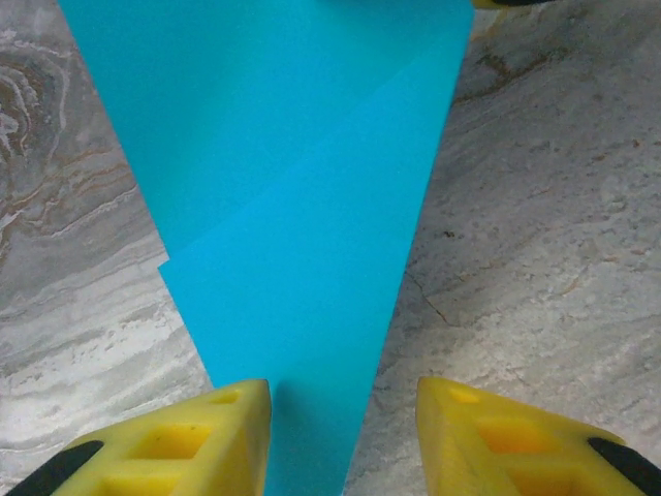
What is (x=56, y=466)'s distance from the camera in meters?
0.058

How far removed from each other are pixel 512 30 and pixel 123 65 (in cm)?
11.7

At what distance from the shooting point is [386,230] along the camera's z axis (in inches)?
4.16

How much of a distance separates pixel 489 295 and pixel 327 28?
0.086 metres

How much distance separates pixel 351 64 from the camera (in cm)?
11.0

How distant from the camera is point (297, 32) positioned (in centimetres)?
11.5

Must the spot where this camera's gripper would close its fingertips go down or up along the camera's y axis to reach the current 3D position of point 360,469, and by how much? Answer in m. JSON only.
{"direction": "down", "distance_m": 0.027}

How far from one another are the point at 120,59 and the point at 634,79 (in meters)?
0.149

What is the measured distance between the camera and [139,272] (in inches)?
4.99

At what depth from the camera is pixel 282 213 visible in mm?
114

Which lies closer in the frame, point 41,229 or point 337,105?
point 337,105

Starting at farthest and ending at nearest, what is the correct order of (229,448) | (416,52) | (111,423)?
(111,423) > (416,52) > (229,448)

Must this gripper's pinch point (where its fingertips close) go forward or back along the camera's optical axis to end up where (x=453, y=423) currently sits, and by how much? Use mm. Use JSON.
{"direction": "back", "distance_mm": 24}

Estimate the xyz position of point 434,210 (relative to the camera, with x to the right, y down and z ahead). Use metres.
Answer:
(0.027, -0.011, 0.112)

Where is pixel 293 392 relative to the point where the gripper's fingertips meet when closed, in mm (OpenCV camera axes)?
(-12, 3, 15)

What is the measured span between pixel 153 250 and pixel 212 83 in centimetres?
5.4

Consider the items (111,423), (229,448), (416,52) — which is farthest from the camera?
(111,423)

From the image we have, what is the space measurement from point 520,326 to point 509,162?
0.044 m

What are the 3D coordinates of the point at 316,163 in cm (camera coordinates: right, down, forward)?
(-0.5, -2.3, 11.2)

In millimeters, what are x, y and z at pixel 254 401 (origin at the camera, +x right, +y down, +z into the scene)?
(-16, 30, 80)

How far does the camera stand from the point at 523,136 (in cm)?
10.9

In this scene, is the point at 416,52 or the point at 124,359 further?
the point at 124,359

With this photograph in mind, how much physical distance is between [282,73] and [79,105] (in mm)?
72

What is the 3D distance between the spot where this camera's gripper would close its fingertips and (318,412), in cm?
1.6

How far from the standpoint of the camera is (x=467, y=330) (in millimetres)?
109

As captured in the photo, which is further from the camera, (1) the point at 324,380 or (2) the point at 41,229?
(2) the point at 41,229

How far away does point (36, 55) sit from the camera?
137 mm
